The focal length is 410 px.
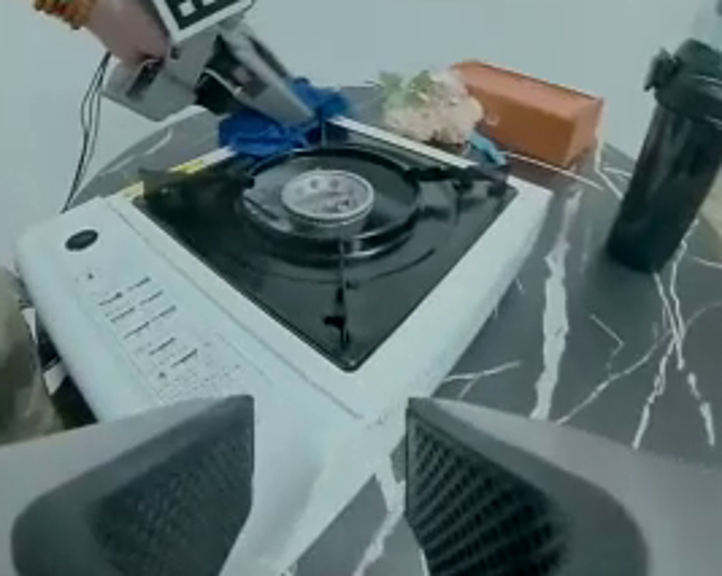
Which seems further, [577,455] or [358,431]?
[358,431]

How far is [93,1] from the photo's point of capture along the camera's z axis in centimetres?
21.6

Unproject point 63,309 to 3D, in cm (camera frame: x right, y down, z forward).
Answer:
(-16.2, 1.8, 19.4)

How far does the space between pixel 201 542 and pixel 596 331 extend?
0.321 metres

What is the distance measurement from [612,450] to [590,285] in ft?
1.052

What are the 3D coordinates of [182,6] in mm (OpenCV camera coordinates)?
(-127, -196, 227)

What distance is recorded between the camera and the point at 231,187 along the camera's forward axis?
0.944 feet

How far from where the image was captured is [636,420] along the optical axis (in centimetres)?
25.9

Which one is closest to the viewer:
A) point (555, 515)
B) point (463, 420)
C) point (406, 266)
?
point (555, 515)

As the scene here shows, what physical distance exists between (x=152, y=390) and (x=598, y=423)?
0.269m

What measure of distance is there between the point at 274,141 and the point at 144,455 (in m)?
0.313

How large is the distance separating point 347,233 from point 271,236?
0.048 meters

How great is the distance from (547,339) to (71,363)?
0.316 metres

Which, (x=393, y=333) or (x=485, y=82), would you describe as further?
(x=485, y=82)

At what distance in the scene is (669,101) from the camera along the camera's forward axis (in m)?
0.276

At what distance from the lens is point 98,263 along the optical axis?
22.0 centimetres

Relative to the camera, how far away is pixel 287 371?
0.183 m

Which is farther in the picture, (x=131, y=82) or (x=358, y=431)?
(x=131, y=82)

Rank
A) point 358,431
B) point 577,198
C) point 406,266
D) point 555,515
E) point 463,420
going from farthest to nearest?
point 577,198, point 406,266, point 358,431, point 463,420, point 555,515

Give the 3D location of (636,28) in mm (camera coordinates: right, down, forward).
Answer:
(1093, -940, 1201)

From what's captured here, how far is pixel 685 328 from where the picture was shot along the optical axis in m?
0.320

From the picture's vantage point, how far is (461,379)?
28.1cm

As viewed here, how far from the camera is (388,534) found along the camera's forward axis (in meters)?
0.214
